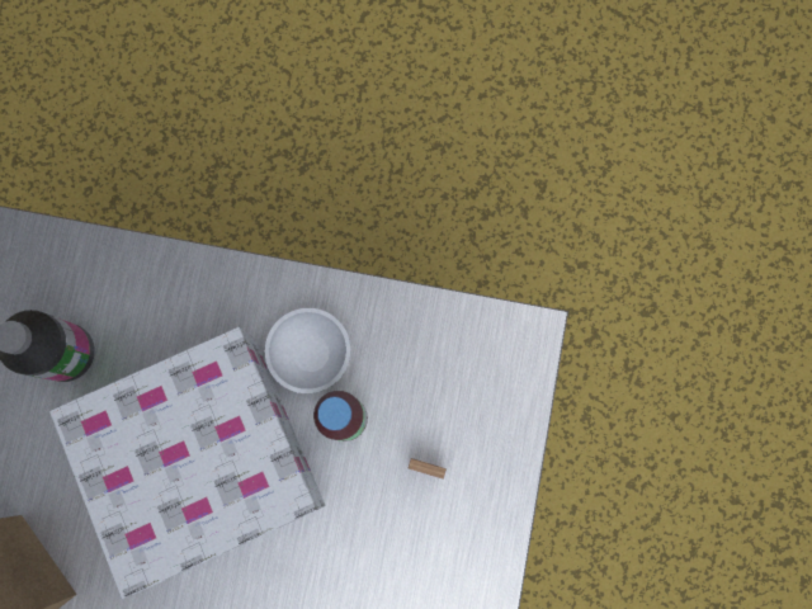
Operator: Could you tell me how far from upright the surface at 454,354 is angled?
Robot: Around 90 degrees
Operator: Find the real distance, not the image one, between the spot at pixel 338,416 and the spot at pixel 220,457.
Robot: Around 129 mm
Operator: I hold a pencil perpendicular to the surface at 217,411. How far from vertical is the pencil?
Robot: Around 0 degrees
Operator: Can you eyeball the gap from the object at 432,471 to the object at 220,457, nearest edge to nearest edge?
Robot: Around 94 mm
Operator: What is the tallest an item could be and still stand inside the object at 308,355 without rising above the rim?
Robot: Around 30 mm
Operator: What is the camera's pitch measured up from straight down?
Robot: Around 9 degrees
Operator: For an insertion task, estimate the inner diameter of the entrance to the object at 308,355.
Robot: Around 80 mm
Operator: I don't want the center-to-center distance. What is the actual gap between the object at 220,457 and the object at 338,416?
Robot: Around 30 mm
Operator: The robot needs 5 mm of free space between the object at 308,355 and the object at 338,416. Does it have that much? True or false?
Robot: True
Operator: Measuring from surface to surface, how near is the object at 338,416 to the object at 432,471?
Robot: Around 57 mm
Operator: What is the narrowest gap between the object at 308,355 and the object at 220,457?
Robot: Around 5 mm
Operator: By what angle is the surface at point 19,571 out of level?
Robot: Around 90 degrees
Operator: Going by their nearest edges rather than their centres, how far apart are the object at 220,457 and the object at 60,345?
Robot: Around 37 mm
